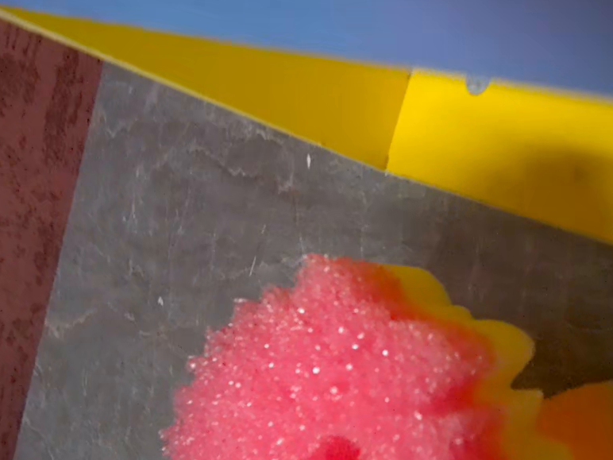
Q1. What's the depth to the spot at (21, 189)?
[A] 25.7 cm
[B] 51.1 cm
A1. B

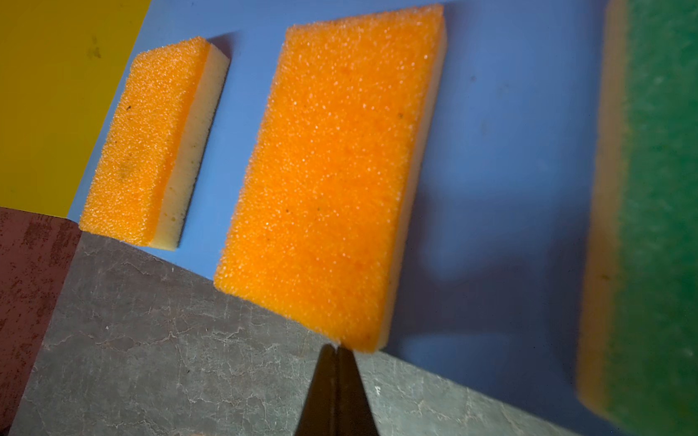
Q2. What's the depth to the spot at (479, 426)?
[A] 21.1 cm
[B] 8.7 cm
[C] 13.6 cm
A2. A

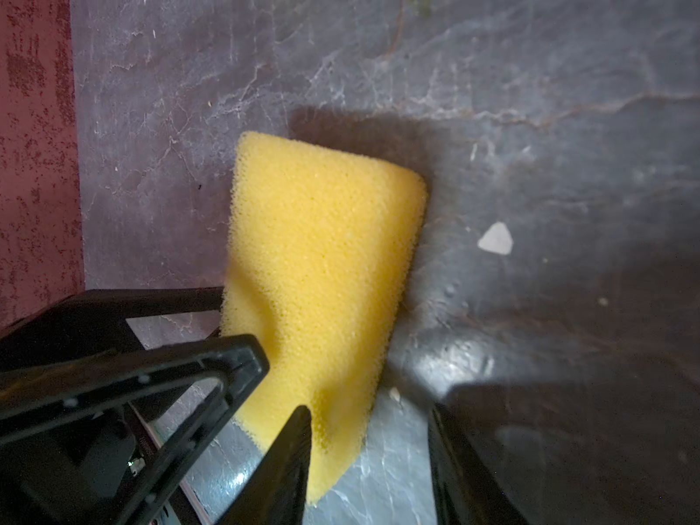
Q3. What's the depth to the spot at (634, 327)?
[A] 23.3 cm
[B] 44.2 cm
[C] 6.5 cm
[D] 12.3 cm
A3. C

